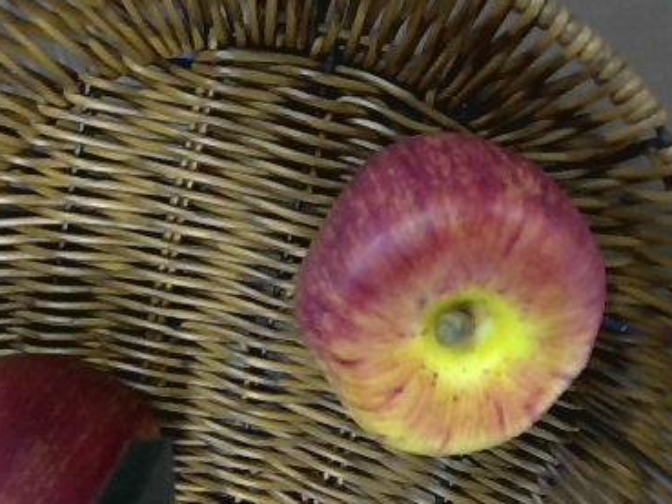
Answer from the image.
Is the point at [567, 120] less than 0.1 meters out from the lens? no
Any idea how far the point at [461, 282] is from the point at [243, 224]? Reply in plain English. Looks like 0.078 meters.
Depth estimate for the point at [243, 224], please. Reply in plain English. The camera is 0.233 meters from the point at [243, 224].
Which is closer to where the photo was taken from, the point at [580, 406] or the point at [417, 50]? Reply in plain English. The point at [417, 50] is the nearer one.
What's farther from the viewpoint: the point at [461, 282] or the point at [612, 383]? Reply in plain English. The point at [612, 383] is further.
Report the depth value at the point at [175, 390]. Reply in plain English. 0.254 meters from the camera.
